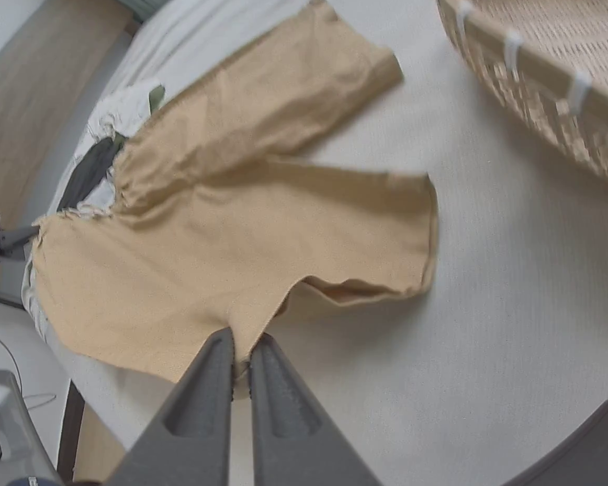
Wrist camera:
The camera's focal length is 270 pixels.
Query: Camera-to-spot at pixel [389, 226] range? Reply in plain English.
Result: The spot at pixel [389, 226] is at a depth of 0.186 m.
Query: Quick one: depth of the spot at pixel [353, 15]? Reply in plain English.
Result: The z-distance from the camera to the spot at pixel [353, 15] is 0.264 m.
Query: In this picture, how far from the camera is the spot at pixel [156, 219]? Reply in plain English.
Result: Judging by eye, the spot at pixel [156, 219] is 0.295 m from the camera.
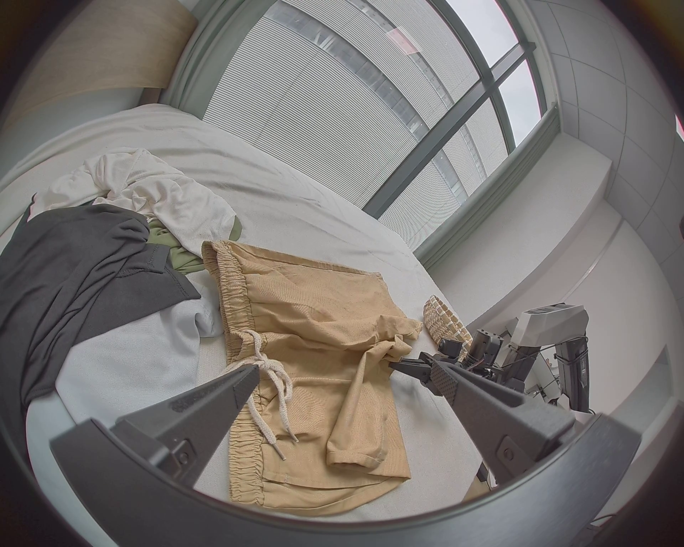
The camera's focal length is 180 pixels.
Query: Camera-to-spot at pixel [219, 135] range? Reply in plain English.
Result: The spot at pixel [219, 135] is at a depth of 0.588 m.
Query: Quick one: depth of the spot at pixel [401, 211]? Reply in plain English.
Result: The z-distance from the camera to the spot at pixel [401, 211] is 1.502 m.
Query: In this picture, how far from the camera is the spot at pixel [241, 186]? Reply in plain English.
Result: Judging by eye, the spot at pixel [241, 186] is 0.419 m from the camera.
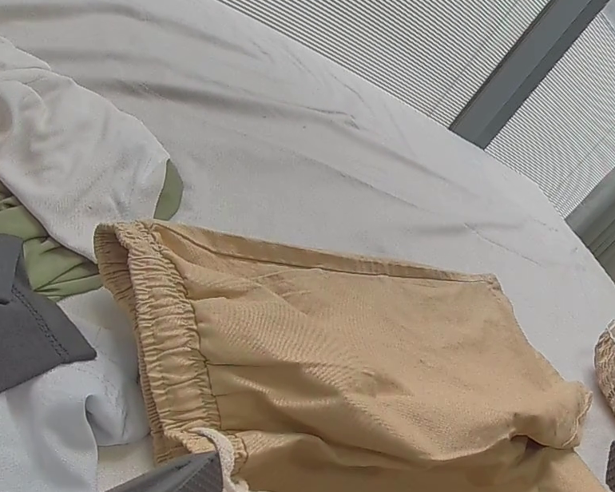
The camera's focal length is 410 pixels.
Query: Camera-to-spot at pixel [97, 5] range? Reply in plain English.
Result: The spot at pixel [97, 5] is at a depth of 0.536 m.
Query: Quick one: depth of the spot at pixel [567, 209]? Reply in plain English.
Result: The z-distance from the camera to the spot at pixel [567, 209] is 1.629 m.
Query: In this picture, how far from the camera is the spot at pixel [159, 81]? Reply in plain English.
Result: Judging by eye, the spot at pixel [159, 81] is 0.468 m from the camera.
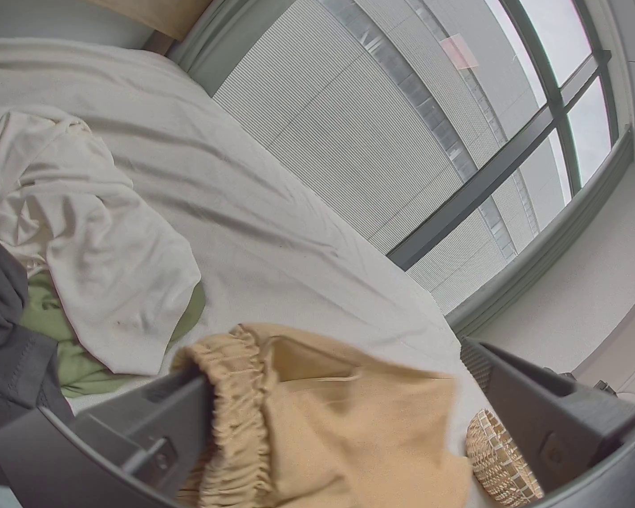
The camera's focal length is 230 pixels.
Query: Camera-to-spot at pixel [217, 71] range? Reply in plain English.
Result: The spot at pixel [217, 71] is at a depth of 0.729 m.
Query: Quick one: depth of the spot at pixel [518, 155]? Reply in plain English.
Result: The z-distance from the camera to the spot at pixel [518, 155] is 0.972 m.
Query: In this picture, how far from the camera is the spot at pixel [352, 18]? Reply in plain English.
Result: Judging by eye, the spot at pixel [352, 18] is 0.716 m from the camera.
